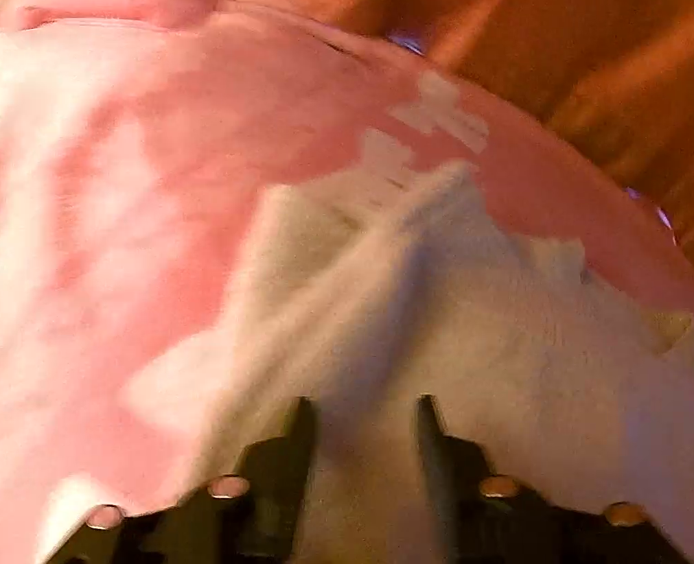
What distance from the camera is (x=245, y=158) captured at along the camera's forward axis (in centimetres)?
21.7

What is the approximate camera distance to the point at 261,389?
0.413 feet

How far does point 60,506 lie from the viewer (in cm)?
9.3

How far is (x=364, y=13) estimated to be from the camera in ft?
1.15

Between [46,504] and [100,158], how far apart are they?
16.2 centimetres

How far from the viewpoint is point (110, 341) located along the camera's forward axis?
0.13m

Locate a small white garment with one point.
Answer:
(502, 346)

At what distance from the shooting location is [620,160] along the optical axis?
403 millimetres

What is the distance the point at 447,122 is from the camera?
0.34m

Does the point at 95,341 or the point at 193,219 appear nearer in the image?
the point at 95,341

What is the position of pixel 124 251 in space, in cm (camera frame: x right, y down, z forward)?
(-9.2, -1.4, 15.7)

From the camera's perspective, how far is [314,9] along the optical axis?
1.121ft

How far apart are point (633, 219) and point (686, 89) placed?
17.2 cm

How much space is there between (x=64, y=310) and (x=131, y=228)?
49mm

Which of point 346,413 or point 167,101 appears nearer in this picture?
point 346,413

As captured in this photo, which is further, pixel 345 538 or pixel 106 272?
pixel 106 272

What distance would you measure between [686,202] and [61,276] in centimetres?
61.2

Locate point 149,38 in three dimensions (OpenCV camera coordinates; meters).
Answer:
(-0.157, -0.193, 0.264)
